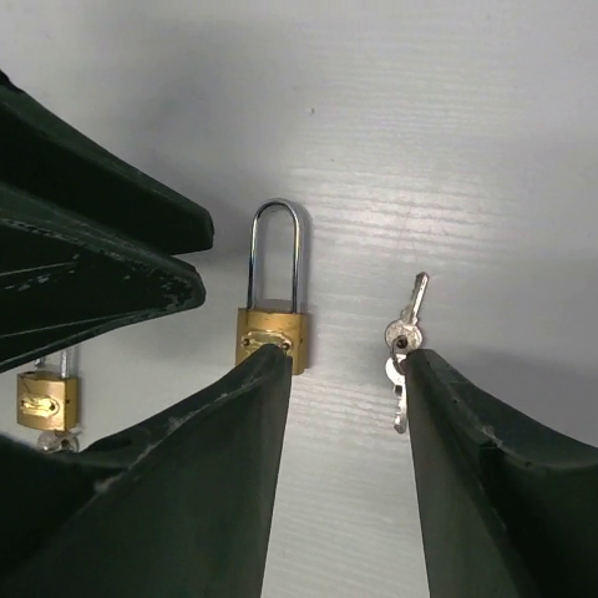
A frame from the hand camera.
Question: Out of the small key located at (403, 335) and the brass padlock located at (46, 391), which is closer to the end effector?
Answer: The small key

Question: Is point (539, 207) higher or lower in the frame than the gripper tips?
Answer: Higher

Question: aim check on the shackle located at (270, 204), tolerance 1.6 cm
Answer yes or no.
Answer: No

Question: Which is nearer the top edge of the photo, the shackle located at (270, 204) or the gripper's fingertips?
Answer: The shackle located at (270, 204)

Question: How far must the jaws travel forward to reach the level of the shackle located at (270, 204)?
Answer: Approximately 8.7 cm

